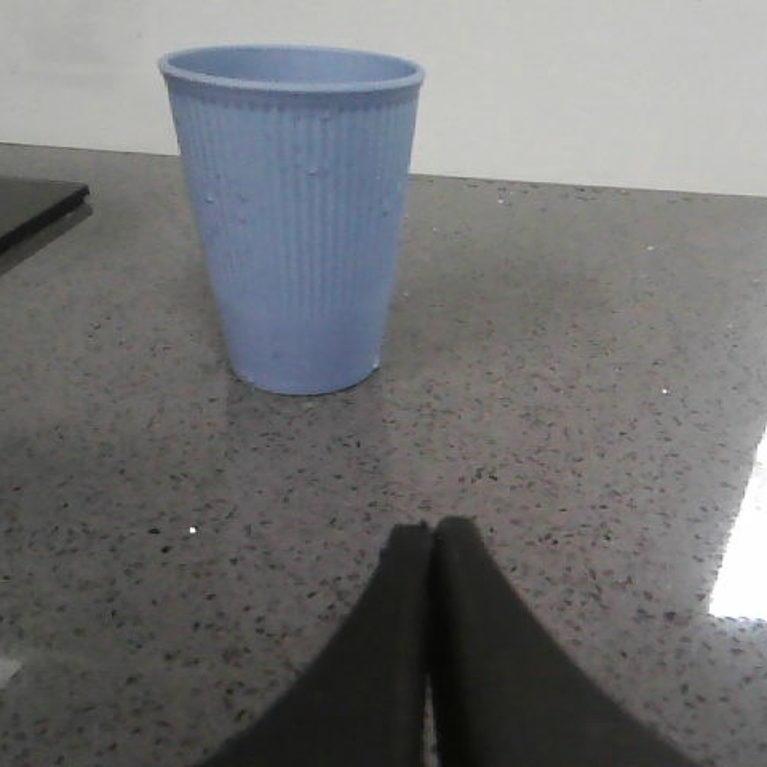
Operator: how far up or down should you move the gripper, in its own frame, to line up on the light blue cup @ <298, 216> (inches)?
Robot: 1.2 up
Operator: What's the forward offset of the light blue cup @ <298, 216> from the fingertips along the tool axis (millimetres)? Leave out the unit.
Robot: 138
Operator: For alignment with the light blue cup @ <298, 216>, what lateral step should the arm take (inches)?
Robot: 1.6 left
